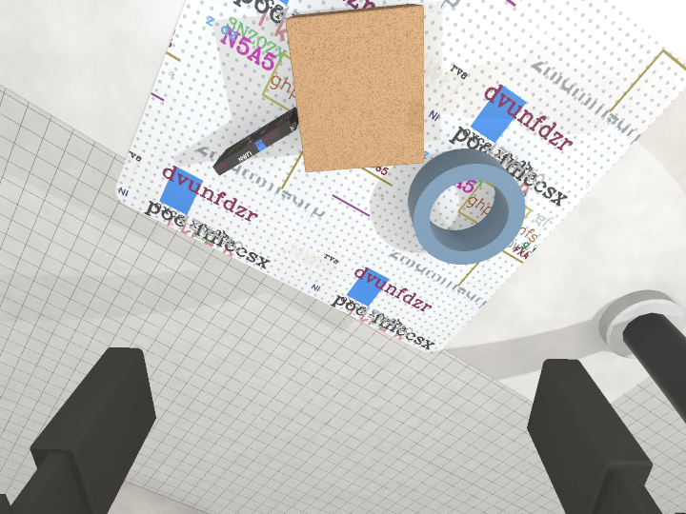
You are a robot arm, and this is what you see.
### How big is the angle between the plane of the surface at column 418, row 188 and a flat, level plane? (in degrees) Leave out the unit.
89

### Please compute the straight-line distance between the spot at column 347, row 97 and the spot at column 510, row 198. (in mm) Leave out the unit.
185

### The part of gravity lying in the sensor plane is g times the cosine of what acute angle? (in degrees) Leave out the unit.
60

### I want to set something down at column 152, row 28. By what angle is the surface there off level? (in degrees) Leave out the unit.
0

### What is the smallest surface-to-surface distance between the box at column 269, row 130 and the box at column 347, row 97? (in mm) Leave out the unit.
6

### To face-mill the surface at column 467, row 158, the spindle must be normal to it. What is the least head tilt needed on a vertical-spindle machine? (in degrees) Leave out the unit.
90

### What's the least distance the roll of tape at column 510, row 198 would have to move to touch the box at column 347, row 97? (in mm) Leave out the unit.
29

